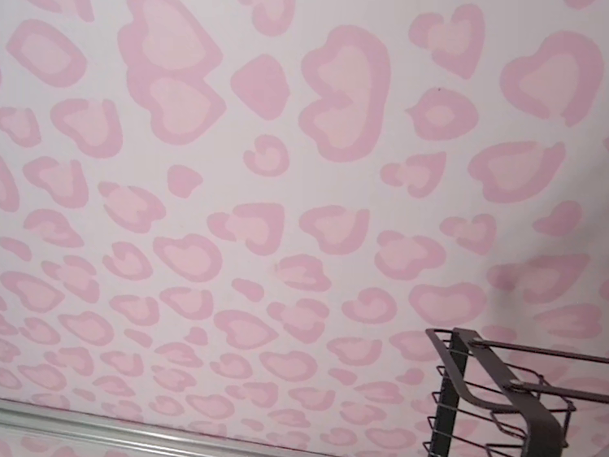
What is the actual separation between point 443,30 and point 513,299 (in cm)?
26.3

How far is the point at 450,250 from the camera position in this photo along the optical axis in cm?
49.3

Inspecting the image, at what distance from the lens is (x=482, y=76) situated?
1.258 ft

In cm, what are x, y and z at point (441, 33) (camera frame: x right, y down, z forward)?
(8.6, -11.2, 36.8)

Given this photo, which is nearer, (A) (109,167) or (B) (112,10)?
(B) (112,10)

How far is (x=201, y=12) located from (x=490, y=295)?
1.125ft

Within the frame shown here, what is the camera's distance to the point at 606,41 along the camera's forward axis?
1.162ft

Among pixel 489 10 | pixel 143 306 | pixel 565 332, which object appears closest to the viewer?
pixel 489 10

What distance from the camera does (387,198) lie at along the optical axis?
0.47m

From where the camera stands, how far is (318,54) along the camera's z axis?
0.39 meters

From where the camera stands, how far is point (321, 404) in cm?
72.2

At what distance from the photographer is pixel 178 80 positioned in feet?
1.40

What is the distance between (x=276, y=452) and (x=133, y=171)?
513 millimetres

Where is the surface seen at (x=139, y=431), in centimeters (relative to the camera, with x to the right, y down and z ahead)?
(-26.6, 30.8, 83.4)

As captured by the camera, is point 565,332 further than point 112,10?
Yes

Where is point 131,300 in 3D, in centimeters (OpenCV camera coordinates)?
(-20.5, 8.2, 63.0)

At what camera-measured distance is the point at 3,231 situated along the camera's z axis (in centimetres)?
58.2

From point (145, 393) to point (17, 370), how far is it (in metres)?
0.20

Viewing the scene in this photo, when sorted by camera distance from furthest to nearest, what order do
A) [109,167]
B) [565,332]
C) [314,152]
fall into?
[565,332] → [109,167] → [314,152]

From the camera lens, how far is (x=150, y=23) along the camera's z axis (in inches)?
15.71

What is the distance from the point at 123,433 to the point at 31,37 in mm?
608

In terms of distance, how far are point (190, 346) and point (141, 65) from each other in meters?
0.36

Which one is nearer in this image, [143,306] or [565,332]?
[565,332]
